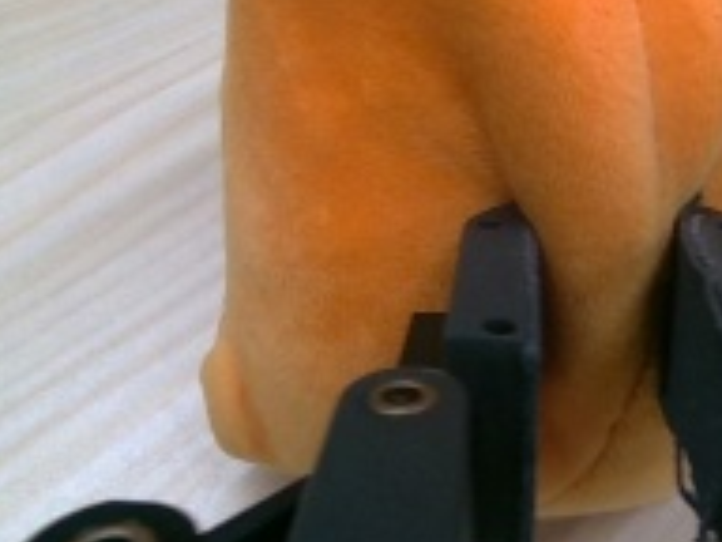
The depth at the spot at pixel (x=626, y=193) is 8.7 centimeters.
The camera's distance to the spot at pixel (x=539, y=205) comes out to 9.2 centimeters.
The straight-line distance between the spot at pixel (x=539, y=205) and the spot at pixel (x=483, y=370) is 2.6 centimeters.
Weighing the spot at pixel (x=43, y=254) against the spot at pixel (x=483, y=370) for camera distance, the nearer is the spot at pixel (x=483, y=370).
